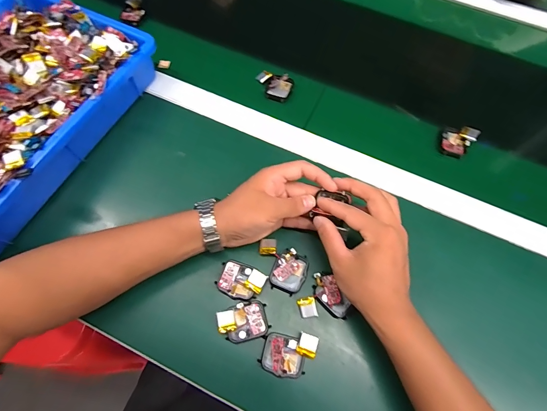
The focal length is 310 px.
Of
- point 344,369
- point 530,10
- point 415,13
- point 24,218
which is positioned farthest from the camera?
point 415,13

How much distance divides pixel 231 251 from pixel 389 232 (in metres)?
0.179

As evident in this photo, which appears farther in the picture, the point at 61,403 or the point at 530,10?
the point at 61,403

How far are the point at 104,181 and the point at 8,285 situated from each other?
195 mm

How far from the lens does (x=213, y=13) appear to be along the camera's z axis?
45.97 inches

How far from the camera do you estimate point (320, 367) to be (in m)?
0.327

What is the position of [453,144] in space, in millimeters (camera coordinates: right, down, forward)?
(253, -85, 429)

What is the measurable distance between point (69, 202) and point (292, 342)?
333 mm

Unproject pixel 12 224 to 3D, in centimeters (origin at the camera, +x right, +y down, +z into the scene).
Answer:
(-29.1, 2.1, 34.2)

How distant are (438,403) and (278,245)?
0.210 meters

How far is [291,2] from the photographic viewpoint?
1.090 metres

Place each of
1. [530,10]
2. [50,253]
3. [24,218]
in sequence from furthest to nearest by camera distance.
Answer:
[530,10], [24,218], [50,253]

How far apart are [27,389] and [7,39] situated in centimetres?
97.3

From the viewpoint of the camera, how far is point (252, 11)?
1.144 metres

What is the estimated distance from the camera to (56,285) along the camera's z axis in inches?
10.72

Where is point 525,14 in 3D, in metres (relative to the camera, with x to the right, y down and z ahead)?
(0.447, -0.338, 0.543)

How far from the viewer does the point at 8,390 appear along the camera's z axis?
0.863 metres

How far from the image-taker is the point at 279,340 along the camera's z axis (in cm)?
32.2

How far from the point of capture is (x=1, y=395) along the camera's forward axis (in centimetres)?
85.3

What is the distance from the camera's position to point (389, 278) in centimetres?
27.7

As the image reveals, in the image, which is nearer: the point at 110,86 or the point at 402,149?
the point at 110,86

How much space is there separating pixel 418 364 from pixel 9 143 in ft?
1.542

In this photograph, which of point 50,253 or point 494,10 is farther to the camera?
point 494,10
